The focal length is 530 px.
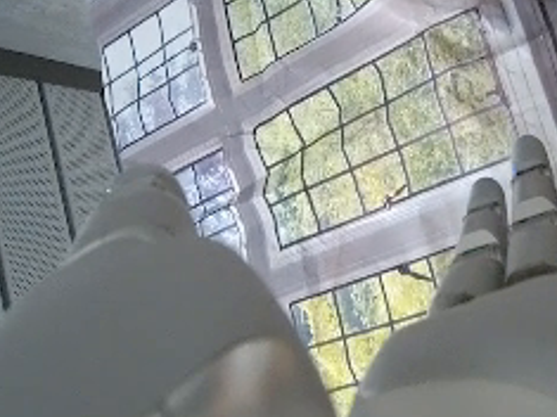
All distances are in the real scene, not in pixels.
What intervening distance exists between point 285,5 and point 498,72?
312 mm

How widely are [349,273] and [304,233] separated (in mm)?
81

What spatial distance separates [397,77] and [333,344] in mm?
312

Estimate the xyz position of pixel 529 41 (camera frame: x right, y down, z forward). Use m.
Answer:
(0.265, -0.165, 0.509)

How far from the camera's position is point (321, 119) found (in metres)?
0.679

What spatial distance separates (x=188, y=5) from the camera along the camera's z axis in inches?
33.10

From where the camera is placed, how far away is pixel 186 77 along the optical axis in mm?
838

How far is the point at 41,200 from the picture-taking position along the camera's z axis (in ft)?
5.653

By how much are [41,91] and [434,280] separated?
1540 millimetres

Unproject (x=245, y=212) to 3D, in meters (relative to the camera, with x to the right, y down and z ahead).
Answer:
(-0.037, 0.003, 0.775)

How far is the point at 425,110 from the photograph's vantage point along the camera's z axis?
575mm

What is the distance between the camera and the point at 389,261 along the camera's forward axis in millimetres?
620

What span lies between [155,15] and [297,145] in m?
0.340

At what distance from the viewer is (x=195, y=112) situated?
2.729ft

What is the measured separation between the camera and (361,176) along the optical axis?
0.640m

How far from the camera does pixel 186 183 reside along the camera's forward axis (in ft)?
2.840

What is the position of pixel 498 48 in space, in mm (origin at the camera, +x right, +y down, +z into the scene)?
(235, -160, 526)

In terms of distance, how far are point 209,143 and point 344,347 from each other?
1.108 feet
